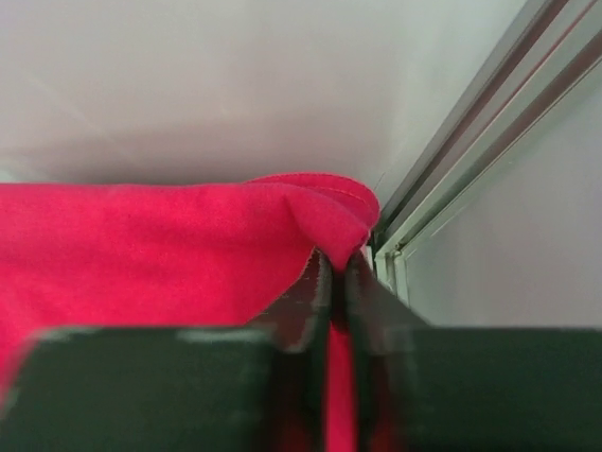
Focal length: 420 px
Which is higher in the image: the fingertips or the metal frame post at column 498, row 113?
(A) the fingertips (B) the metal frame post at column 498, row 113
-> B
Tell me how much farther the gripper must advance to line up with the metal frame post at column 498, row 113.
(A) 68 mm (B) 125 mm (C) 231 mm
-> A
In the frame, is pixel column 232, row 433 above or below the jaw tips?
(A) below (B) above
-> A
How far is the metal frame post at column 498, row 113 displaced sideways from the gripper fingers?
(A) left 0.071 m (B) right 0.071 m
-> B
